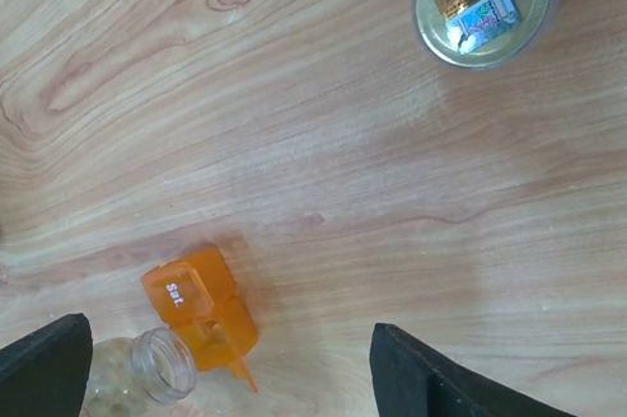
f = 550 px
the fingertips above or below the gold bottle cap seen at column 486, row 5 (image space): Below
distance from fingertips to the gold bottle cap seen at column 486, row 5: 118 mm
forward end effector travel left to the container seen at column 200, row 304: 71 mm
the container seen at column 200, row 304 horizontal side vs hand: Left
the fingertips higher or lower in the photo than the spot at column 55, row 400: Higher
